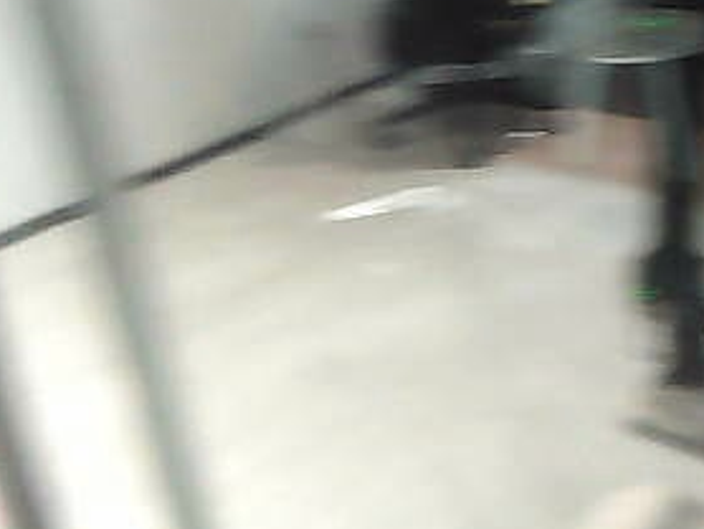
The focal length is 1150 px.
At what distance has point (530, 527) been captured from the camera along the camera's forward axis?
1.077 m

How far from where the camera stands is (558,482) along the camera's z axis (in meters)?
1.125

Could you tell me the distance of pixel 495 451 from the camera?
1190mm

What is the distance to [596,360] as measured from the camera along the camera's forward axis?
1.303 m

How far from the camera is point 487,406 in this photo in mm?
1270

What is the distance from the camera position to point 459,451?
1202 millimetres

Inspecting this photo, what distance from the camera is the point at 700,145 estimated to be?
1.069 m

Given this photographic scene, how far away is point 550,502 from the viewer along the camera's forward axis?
1.101m
